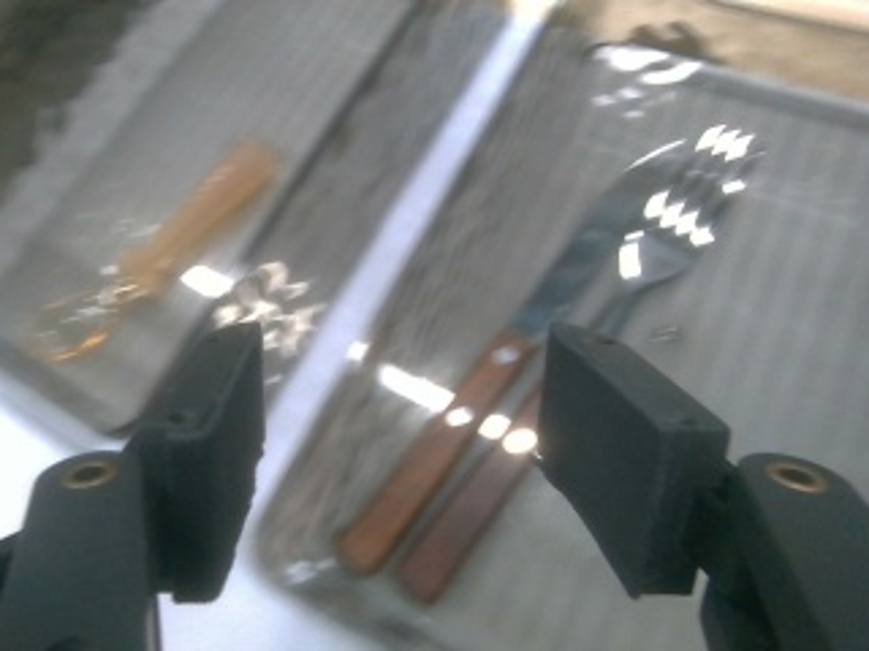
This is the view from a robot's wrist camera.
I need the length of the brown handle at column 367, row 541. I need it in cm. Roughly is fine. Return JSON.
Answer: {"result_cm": 10}
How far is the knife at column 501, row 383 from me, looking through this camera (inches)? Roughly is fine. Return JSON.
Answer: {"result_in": 9}
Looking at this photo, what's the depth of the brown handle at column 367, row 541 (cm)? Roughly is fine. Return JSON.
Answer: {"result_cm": 20}
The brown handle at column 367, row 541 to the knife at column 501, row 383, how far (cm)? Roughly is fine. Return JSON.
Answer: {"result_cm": 7}
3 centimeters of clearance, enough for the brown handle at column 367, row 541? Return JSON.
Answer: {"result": true}
